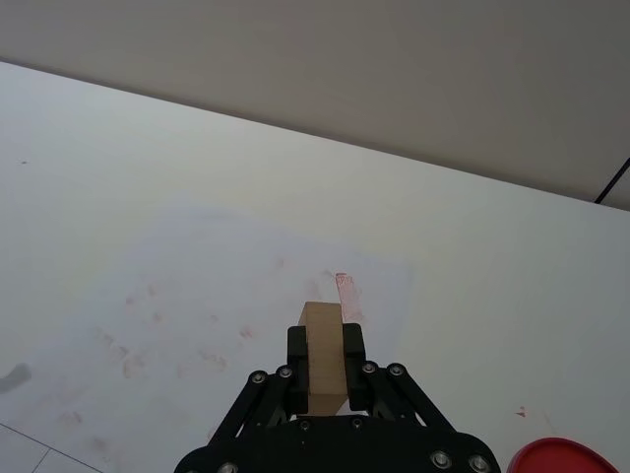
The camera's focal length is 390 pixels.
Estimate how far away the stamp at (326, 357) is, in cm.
18.4
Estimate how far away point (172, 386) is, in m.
0.256
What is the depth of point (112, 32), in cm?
43.5
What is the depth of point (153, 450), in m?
0.233
